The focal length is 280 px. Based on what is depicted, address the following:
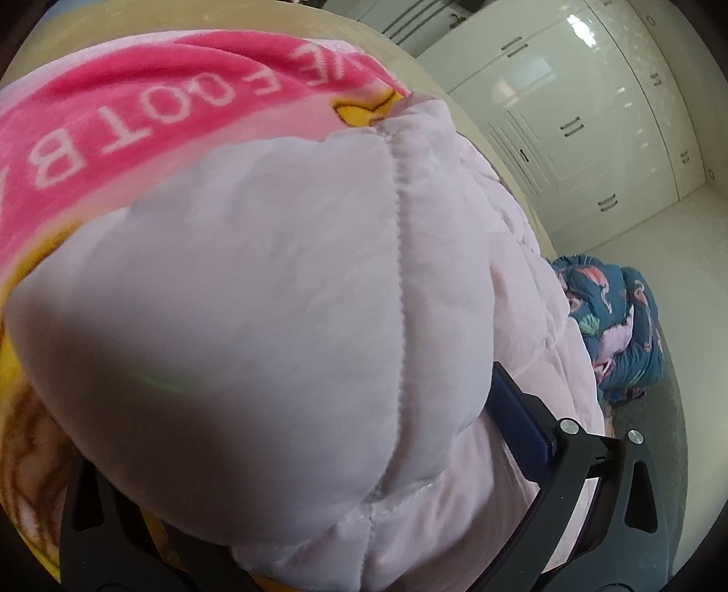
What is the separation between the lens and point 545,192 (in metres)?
2.04

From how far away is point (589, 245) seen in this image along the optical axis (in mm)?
2127

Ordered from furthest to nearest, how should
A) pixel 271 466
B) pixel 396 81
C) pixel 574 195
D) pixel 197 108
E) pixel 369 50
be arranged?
1. pixel 574 195
2. pixel 369 50
3. pixel 396 81
4. pixel 197 108
5. pixel 271 466

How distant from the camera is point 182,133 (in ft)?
0.39

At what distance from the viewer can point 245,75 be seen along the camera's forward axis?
0.16m

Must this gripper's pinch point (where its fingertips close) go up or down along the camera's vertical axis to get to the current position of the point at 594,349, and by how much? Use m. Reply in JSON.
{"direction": "down", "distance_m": 0.163}

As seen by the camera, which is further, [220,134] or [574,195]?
[574,195]

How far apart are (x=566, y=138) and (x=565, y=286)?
5.770ft

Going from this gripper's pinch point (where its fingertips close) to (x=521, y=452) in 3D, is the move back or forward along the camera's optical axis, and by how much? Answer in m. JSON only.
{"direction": "back", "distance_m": 0.060}

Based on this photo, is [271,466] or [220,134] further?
[220,134]

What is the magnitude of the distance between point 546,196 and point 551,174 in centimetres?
23.0

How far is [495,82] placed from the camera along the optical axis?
159.0cm

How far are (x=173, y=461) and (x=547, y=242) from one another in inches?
62.40

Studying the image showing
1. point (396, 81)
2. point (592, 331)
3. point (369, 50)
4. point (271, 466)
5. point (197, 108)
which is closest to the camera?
point (271, 466)

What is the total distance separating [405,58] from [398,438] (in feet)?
4.06

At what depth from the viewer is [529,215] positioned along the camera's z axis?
115.4 cm

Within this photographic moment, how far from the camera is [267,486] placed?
0.165 feet

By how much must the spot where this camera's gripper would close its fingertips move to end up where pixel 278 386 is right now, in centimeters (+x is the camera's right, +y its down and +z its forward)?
(-1.8, -1.4, -7.5)

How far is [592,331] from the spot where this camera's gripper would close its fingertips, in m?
0.91

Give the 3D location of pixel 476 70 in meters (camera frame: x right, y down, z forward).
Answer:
(0.893, -1.737, 1.576)

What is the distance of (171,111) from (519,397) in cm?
22.9

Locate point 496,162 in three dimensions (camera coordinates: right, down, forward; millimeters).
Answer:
(568, -544, 1016)

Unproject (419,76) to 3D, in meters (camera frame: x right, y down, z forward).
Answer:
(0.201, -0.776, 0.788)

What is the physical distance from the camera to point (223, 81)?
14.7 cm

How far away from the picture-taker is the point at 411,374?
67 millimetres

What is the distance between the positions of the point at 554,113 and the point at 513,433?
2.58m

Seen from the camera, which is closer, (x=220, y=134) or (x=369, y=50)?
(x=220, y=134)
